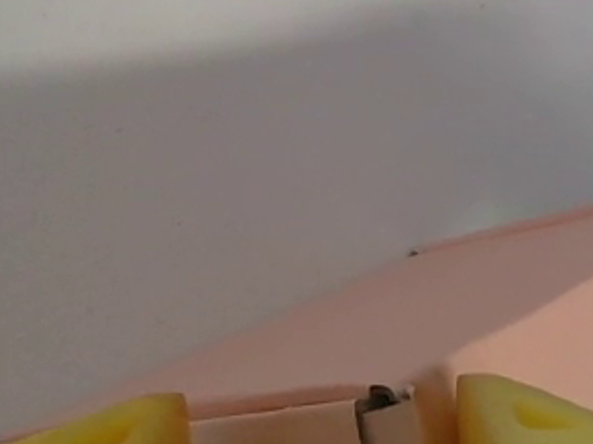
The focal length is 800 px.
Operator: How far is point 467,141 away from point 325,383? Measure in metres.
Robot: Approximately 0.196 m.
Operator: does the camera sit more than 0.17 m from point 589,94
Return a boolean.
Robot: true
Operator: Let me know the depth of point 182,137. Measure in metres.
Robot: Roughly 0.188 m.
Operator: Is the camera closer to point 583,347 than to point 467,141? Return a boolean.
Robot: true
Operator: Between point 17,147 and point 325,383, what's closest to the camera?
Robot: The closer one is point 325,383.
